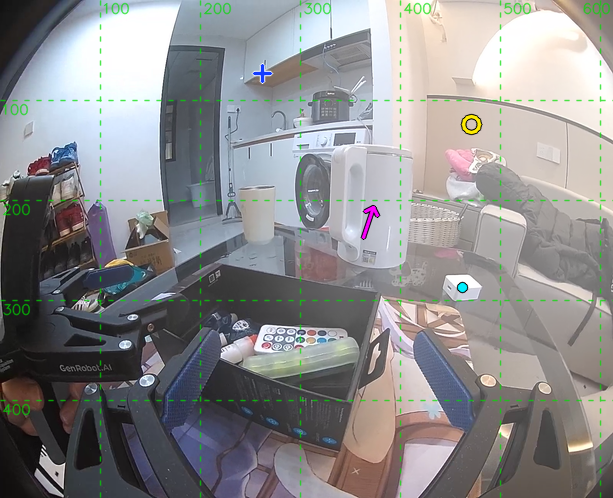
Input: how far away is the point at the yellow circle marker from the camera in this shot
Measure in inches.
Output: 42.3 in.
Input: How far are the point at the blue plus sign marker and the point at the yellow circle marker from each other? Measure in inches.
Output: 79.8 in.
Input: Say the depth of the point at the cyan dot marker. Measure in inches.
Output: 12.3 in.
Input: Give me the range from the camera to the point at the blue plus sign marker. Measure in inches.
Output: 70.1 in.
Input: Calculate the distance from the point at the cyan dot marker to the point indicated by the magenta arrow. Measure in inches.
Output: 7.8 in.
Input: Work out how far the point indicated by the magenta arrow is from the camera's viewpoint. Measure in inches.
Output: 15.3 in.
